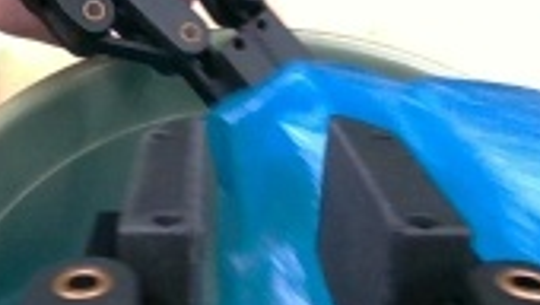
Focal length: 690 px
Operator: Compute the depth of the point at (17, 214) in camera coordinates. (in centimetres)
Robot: 21.5 centimetres
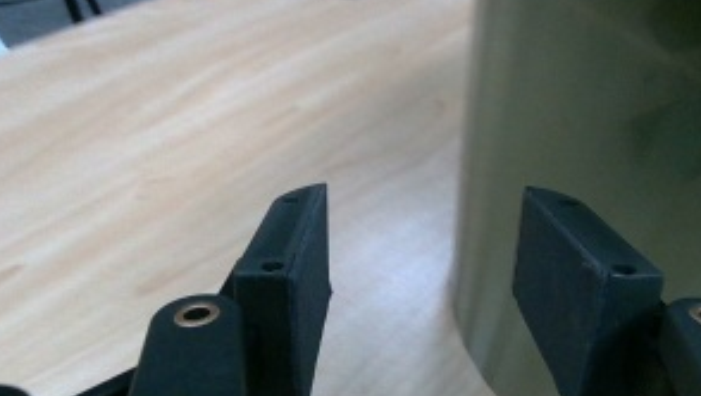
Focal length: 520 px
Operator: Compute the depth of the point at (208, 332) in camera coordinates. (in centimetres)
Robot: 6.8 centimetres
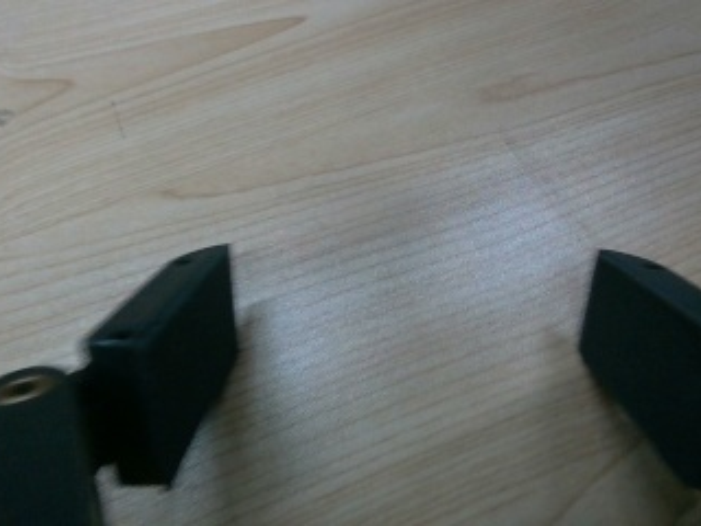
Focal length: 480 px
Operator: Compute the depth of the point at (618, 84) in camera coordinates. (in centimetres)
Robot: 13.6 centimetres
